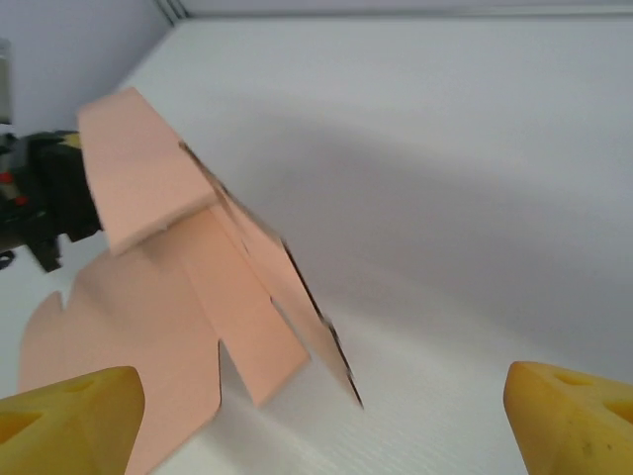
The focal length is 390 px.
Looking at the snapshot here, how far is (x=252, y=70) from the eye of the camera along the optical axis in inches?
21.79

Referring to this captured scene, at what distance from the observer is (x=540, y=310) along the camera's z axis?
26.8 cm

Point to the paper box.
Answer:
[209,287]

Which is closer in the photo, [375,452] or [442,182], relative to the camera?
[375,452]

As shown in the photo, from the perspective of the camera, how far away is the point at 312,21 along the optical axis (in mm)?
567

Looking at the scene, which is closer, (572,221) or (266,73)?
(572,221)

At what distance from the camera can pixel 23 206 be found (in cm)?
23.3

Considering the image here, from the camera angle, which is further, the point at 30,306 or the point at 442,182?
the point at 30,306

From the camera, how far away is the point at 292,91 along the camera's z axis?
0.497 m

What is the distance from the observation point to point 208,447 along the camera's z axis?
298 mm

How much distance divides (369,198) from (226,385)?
0.208 m

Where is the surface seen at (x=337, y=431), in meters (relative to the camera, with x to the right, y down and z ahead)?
(0.013, 0.139, 0.272)

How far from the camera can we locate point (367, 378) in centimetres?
28.5

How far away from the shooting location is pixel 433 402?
0.858 feet

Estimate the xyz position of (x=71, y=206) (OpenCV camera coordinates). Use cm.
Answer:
(-15.9, -1.9, 24.7)

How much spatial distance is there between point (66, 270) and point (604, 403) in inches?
21.16

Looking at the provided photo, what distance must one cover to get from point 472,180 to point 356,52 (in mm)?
255

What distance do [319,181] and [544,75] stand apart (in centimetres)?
24.1
